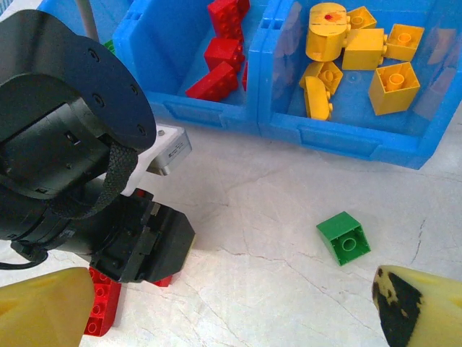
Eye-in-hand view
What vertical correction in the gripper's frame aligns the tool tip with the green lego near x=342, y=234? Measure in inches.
3.3 inches down.

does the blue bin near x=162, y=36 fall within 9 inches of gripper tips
No.

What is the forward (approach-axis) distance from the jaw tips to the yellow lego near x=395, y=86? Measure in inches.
8.6 inches.

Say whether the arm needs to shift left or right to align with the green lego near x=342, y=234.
Right.

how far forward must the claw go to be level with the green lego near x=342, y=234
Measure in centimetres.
13.0 centimetres.

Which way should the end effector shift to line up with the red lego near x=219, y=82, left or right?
Left.

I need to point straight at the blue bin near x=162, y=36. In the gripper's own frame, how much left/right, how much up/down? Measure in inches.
3.1 inches left, 2.8 inches up.

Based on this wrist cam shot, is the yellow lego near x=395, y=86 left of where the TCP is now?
No.

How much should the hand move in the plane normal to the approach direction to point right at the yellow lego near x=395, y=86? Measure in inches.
6.4 inches right, 1.1 inches up.

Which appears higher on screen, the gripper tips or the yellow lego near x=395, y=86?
The yellow lego near x=395, y=86.

